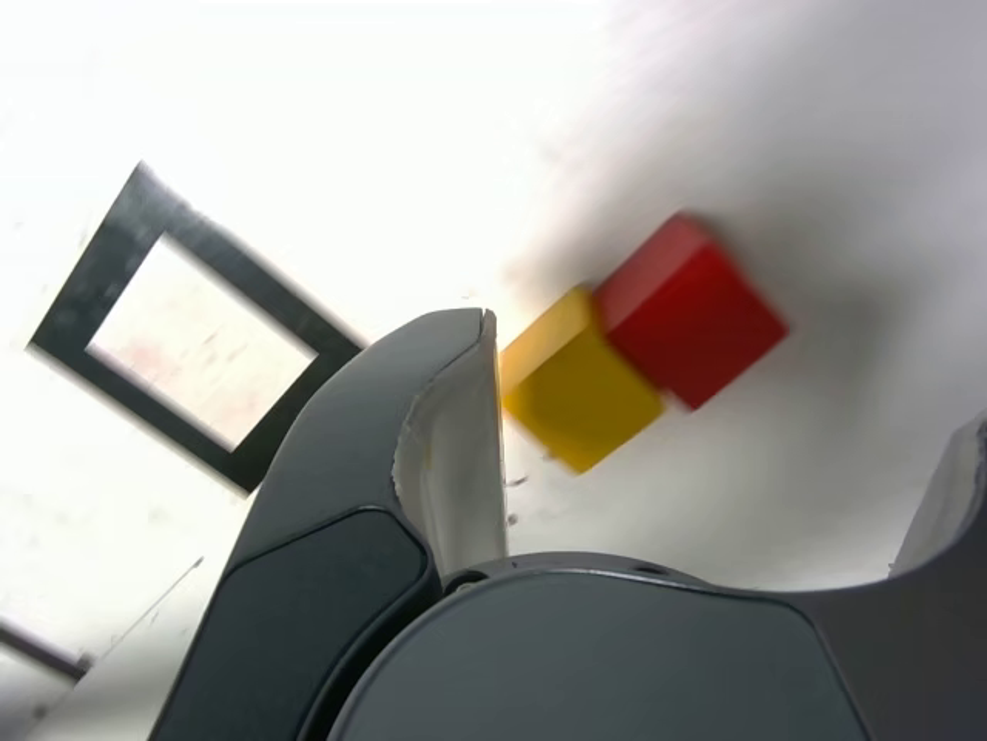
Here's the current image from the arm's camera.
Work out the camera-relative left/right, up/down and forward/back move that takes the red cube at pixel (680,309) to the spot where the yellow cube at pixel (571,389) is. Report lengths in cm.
left 3.1, down 2.4, forward 1.2
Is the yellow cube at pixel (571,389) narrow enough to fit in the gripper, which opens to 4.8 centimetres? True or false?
True.
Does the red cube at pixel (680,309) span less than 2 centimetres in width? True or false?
False.
